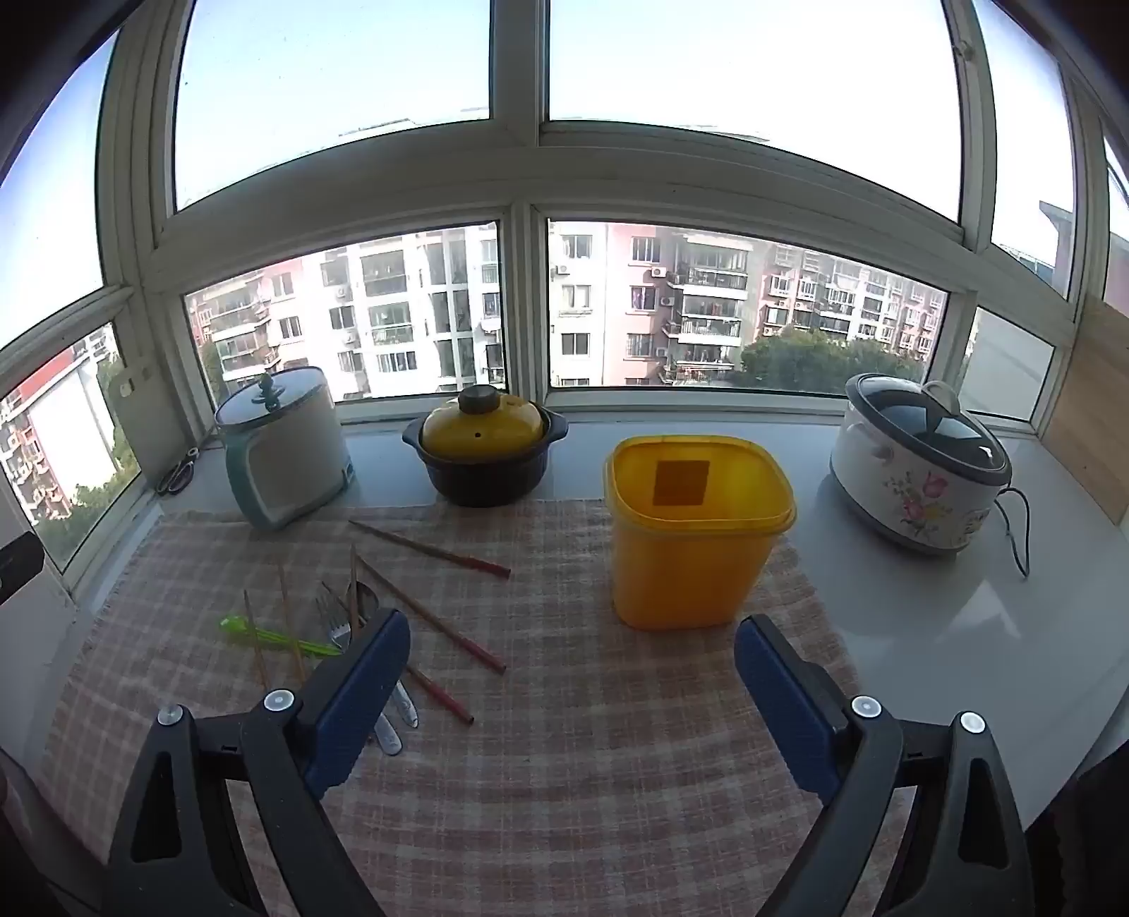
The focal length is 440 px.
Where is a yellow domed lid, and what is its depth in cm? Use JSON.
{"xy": [484, 422], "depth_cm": 47.3}
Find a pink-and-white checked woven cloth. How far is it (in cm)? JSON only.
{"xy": [617, 775], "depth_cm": 26.5}
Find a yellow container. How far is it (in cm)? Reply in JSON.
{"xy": [699, 507], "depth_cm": 40.3}
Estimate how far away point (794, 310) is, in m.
0.633
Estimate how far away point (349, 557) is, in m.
0.438
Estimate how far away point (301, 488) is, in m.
0.470
